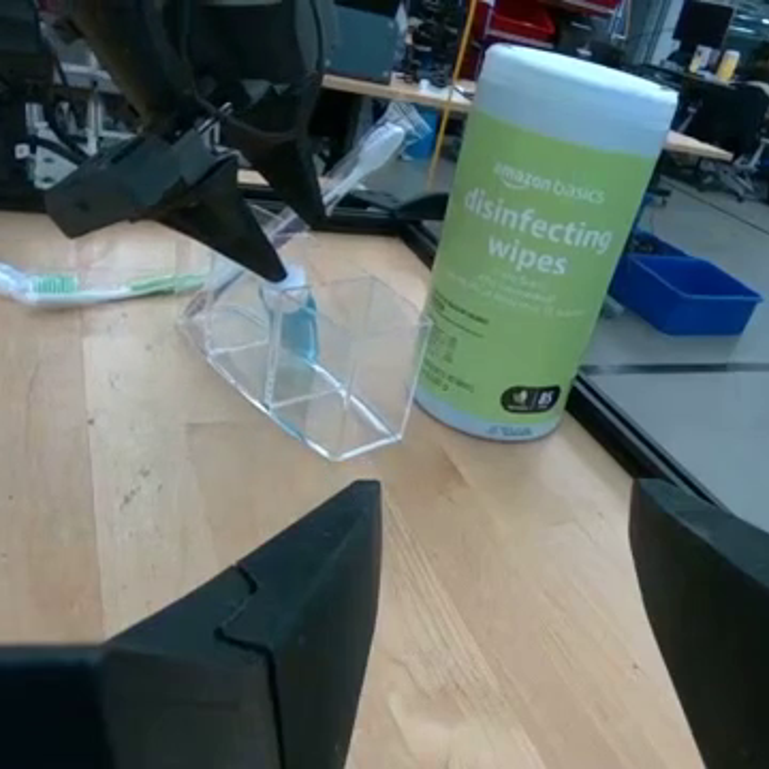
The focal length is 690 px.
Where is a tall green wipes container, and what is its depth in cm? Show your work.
Pixel: (532, 236)
Edge pixels: (443, 222), (611, 272)
Span in the image = √((611 − 443)² + (272 − 222)²) = 175 px
Actual span ≈ 9.8 cm
Depth = focal length × actual span / span in the image = 690 × 9.8 / 175 = 38.6 cm
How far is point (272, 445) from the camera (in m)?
0.375
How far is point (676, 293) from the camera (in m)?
3.036
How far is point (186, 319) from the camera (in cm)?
45.6
